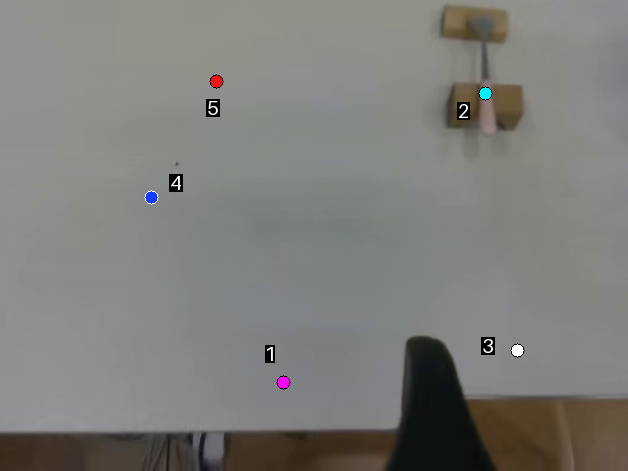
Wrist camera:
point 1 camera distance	46.8 cm
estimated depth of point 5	56.6 cm
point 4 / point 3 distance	33.0 cm
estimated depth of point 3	48.0 cm
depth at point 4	52.2 cm
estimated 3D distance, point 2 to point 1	29.5 cm
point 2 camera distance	51.8 cm
